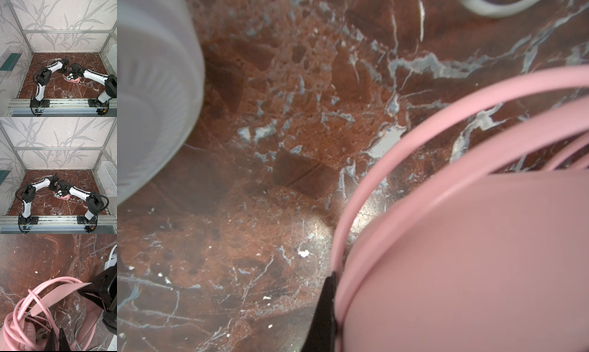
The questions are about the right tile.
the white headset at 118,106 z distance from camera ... 41 millimeters
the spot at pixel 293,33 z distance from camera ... 83 millimeters
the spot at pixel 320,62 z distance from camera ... 88 millimeters
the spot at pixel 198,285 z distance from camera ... 119 millimeters
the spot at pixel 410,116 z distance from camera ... 102 millimeters
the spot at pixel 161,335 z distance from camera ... 128 millimeters
